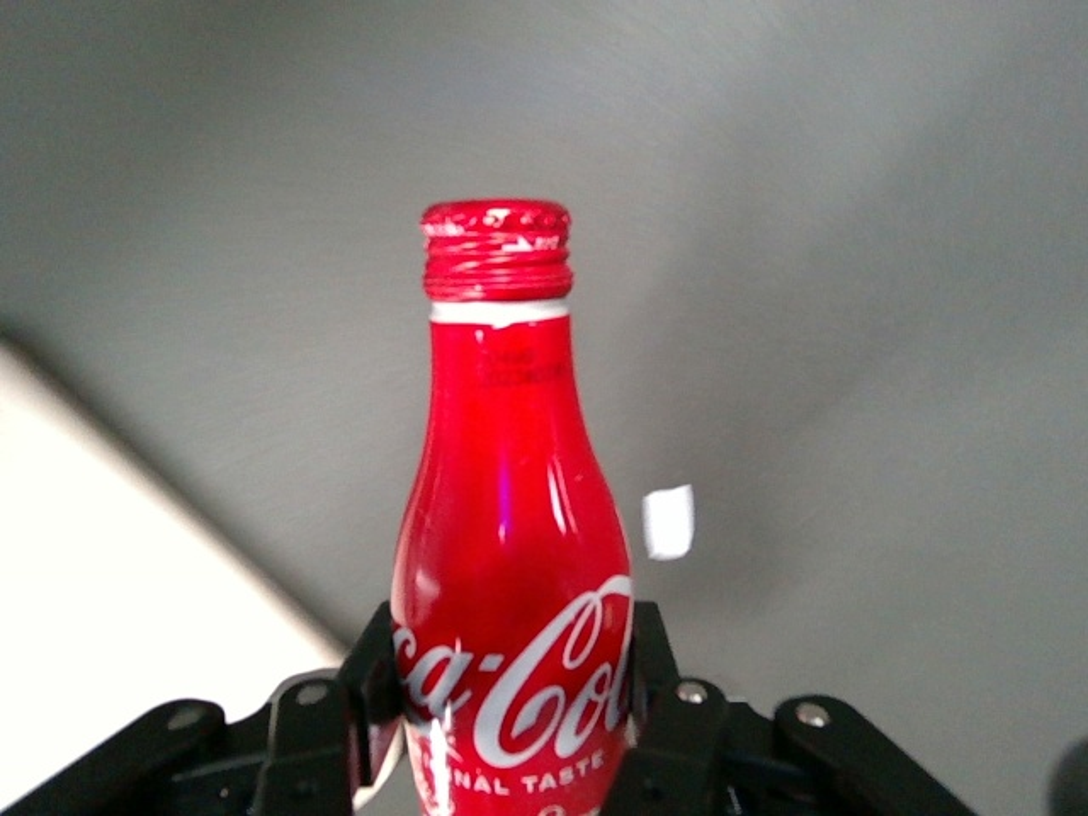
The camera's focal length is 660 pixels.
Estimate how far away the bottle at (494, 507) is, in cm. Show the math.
Real span ≈ 4.1 cm
Edges: (407, 507), (614, 507)
Span in pixels = 614 − 407 = 207 px
Depth = focal length × real span / span in pixels = 660 × 4.1 / 207 = 13.1 cm
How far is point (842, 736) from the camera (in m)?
0.093
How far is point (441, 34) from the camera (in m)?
0.239
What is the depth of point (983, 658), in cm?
28.4
